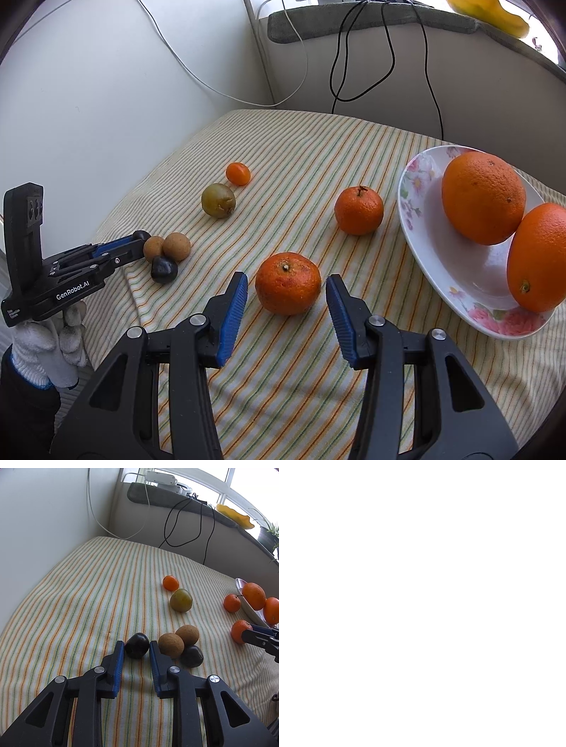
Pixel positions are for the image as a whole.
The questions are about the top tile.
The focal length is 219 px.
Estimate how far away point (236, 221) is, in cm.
20.0
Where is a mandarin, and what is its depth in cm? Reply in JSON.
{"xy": [287, 283], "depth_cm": 11.0}
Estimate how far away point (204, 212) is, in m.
0.203
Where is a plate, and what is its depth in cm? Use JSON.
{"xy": [417, 198], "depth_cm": 14.2}
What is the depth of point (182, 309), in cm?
14.9
